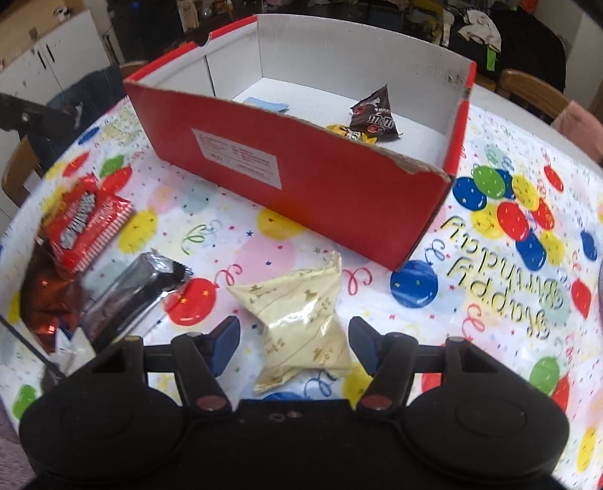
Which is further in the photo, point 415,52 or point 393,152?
point 415,52

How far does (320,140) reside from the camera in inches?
5.22

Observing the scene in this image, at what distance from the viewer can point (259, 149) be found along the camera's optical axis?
0.170m

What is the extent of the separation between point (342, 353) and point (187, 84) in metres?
0.305

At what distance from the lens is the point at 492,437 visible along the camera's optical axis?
1.46 inches

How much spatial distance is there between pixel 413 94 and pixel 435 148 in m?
0.070

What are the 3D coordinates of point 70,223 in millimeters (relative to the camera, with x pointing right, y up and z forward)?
(-228, 34, 215)

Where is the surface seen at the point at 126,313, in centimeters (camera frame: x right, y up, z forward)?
(-12.5, -4.2, 17.8)

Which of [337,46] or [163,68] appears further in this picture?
[337,46]

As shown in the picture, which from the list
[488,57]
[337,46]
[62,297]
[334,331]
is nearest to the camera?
[334,331]

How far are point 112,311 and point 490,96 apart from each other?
1.980 ft

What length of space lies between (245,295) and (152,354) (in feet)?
0.213

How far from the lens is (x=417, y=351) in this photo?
85 mm

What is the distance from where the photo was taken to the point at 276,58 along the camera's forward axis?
0.318 m

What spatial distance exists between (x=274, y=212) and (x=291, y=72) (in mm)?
236

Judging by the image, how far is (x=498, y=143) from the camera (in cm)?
28.0

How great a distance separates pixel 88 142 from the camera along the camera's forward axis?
32.7 centimetres

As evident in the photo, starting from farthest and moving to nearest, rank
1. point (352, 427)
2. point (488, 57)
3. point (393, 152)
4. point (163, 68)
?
point (488, 57), point (163, 68), point (393, 152), point (352, 427)

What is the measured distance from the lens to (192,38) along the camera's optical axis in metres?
1.781

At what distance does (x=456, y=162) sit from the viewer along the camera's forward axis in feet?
0.379

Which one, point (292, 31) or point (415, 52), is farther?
point (292, 31)

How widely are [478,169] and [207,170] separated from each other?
28.7 centimetres

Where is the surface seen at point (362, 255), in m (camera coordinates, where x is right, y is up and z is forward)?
(0.051, 0.001, 0.212)
